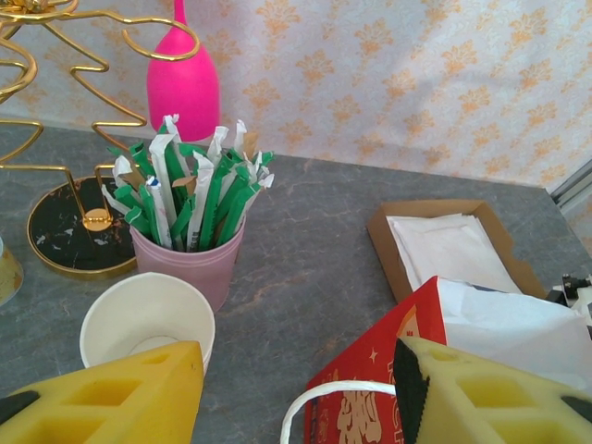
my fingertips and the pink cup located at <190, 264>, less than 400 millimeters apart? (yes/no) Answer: yes
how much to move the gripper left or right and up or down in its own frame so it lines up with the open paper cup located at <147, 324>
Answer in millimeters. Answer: left 131 millimeters and down 148 millimeters
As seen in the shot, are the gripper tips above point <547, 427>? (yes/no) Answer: yes
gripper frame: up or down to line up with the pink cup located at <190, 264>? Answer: down
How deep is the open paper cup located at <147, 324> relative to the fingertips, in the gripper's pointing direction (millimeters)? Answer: ~178 millimeters
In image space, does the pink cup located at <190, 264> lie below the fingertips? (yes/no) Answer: no
